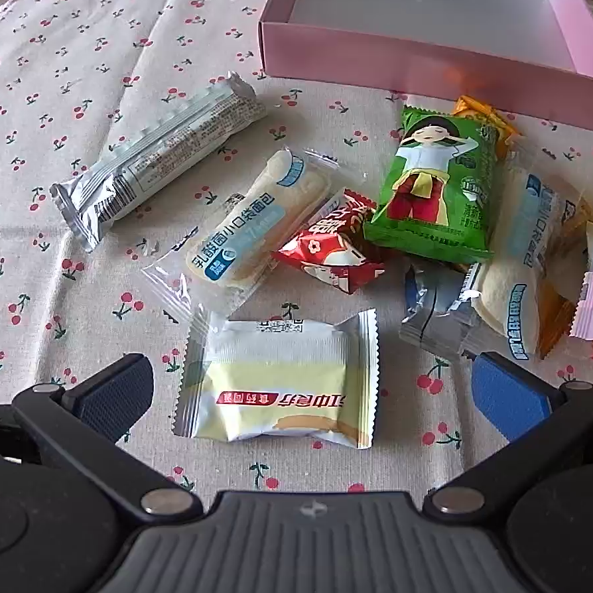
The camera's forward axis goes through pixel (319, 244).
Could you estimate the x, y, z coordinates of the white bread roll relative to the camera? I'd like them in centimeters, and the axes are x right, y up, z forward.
[-3.0, 0.9, 24.3]
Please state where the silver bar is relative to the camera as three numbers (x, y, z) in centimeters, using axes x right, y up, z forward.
[-8.4, 4.5, 26.3]
